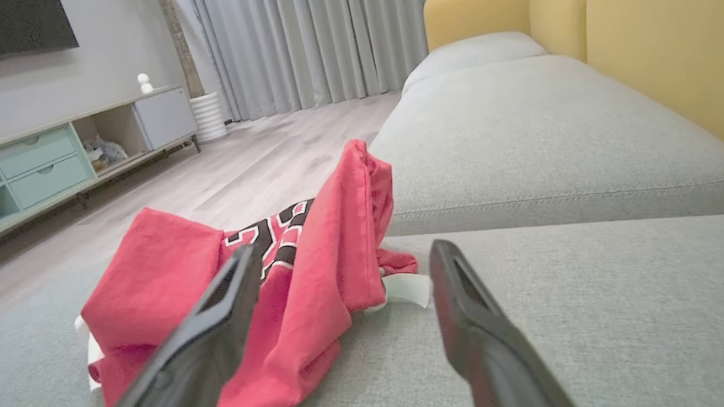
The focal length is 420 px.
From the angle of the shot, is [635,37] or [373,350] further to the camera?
[635,37]

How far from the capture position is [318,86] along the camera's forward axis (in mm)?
3834

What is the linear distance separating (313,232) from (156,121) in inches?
110.52

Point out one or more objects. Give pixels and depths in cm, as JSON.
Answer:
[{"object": "pale wood plank floor", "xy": [254, 176], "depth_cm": 216.3}]

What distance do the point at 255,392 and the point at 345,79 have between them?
146.90 inches

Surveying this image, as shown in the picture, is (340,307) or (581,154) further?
(581,154)

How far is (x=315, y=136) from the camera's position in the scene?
2.736 m

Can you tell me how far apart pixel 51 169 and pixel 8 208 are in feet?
0.870

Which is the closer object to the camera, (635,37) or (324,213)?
(324,213)

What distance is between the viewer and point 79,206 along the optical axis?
7.868 feet

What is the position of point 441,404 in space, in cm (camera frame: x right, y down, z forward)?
(4.2, 10.6, 21.7)

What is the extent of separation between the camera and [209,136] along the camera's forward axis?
3354mm

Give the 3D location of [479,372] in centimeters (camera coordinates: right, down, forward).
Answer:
(2.1, 3.0, 7.4)

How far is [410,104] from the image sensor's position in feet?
3.666

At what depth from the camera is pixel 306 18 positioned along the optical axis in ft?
11.861

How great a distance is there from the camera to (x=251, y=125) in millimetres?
3687

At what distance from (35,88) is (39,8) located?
0.439m

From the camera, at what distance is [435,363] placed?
9.61 inches
